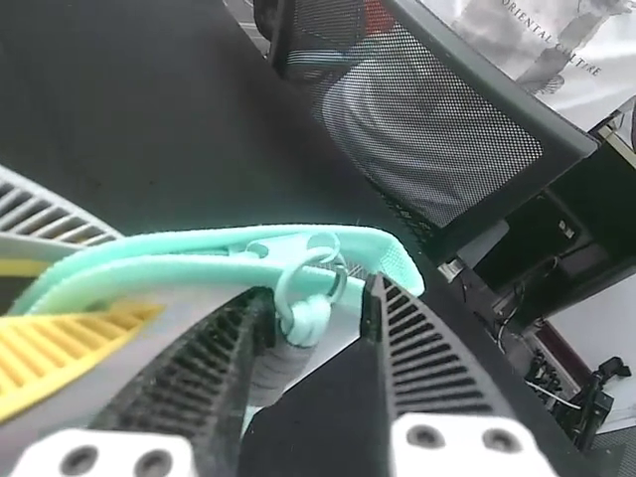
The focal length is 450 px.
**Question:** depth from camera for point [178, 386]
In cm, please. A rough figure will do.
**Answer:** 9 centimeters

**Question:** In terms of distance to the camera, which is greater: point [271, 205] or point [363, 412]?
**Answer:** point [271, 205]

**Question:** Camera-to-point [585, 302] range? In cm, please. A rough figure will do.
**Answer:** 131 centimeters

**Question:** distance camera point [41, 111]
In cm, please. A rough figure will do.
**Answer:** 39 centimeters

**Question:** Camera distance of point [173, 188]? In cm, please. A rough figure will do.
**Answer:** 41 centimeters

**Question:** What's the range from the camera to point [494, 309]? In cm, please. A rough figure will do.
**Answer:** 139 centimeters

